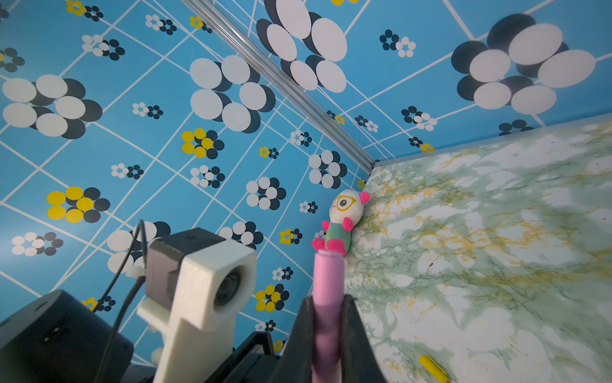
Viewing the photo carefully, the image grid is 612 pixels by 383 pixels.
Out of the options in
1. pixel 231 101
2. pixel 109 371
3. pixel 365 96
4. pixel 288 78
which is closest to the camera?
pixel 109 371

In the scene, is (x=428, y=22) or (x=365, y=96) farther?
(x=365, y=96)

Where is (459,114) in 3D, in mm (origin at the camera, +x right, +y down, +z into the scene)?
(290, -143, 455)

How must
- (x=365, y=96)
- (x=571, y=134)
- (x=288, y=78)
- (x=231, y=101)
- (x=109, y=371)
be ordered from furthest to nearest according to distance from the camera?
(x=288, y=78) → (x=231, y=101) → (x=365, y=96) → (x=571, y=134) → (x=109, y=371)

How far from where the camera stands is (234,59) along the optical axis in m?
0.61

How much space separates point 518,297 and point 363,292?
0.27 metres

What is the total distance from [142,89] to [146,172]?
188 mm

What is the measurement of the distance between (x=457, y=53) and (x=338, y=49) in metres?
0.24

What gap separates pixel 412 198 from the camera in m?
0.51

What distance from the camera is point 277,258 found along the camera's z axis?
65.6 centimetres

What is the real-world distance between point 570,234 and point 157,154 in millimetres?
775

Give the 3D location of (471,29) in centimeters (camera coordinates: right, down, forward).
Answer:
(22.7, -22.7, 32.8)

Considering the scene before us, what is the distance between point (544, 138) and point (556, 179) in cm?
8.1

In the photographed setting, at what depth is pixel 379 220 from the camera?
1.833 ft

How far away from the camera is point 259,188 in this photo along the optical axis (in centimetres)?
64.2

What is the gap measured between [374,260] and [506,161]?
1.012 feet

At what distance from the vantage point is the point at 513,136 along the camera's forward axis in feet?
1.32

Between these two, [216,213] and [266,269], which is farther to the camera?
[266,269]

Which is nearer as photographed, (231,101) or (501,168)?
(501,168)

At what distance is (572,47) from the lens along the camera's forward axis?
0.929ft

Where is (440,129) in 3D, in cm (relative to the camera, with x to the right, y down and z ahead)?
(28.0, -12.7, 51.3)

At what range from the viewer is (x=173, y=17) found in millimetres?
552

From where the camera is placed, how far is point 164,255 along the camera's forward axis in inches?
4.06
